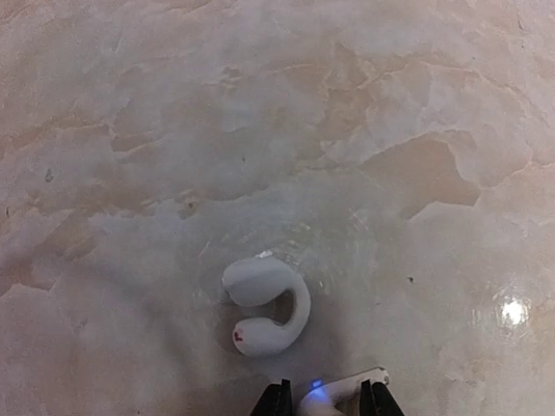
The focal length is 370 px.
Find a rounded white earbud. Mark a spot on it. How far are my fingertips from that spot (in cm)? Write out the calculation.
Where the fingertips would meet: pixel (325, 397), depth ≈ 9.4 cm
Rounded white earbud: pixel (256, 280), depth ≈ 9.9 cm
Forward = object depth - fingertip depth = 9.9 - 9.4 = 0.5 cm
Right of the fingertips ≈ -1.9 cm
Down from the fingertips ≈ -3.3 cm
Distance = √(forward² + right² + down²) = √(0.5² + (-1.9)² + (-3.3)²) = 3.8 cm
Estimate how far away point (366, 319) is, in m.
0.11
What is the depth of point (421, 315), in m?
0.11
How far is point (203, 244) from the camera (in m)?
0.11
